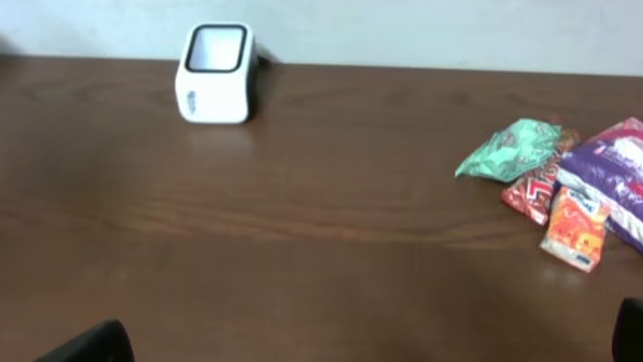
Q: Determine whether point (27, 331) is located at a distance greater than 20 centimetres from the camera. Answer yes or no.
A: Yes
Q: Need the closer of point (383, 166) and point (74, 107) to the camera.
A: Point (383, 166)
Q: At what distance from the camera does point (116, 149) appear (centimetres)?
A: 60.4 centimetres
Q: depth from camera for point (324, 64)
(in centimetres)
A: 73.9 centimetres
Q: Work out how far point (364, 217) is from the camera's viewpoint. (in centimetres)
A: 49.9 centimetres
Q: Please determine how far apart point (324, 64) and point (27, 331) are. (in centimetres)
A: 50.8 centimetres
